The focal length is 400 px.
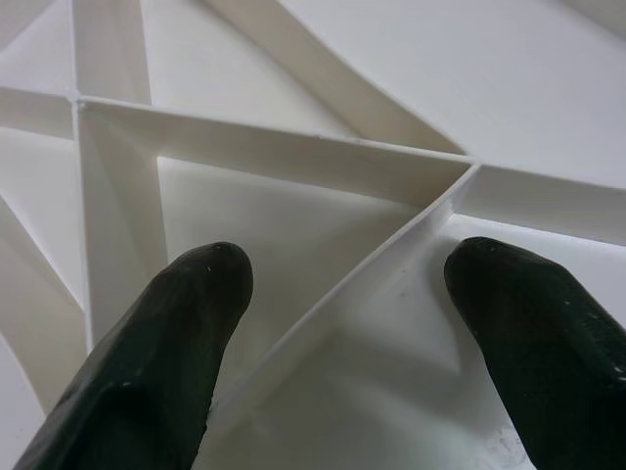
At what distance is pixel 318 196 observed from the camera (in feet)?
0.396

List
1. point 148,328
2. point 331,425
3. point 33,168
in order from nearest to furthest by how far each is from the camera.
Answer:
point 148,328
point 331,425
point 33,168

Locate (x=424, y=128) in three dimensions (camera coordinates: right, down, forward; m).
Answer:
(0.027, -0.027, 0.102)

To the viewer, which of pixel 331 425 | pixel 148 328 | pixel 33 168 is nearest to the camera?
pixel 148 328

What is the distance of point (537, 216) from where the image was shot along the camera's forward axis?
0.345 ft

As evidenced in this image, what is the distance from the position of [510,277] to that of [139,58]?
13.5 cm

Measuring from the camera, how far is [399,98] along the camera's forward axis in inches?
4.28

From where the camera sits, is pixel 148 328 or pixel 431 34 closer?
pixel 148 328

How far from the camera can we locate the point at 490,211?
0.107m

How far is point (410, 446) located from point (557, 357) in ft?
0.160

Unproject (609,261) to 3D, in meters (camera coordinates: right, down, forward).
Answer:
(0.073, 0.007, 0.099)

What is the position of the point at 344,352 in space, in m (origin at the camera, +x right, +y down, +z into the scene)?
(0.007, 0.031, 0.103)

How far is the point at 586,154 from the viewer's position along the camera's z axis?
0.321 ft

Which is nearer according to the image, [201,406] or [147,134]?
[201,406]

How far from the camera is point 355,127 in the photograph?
0.393 feet

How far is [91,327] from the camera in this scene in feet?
0.336

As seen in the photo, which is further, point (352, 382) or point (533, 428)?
point (352, 382)

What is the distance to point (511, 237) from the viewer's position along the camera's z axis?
10.9cm

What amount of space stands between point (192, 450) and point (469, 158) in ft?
0.285

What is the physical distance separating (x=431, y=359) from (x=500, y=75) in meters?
0.080

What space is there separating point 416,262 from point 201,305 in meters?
0.059

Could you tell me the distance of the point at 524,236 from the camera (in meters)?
0.108
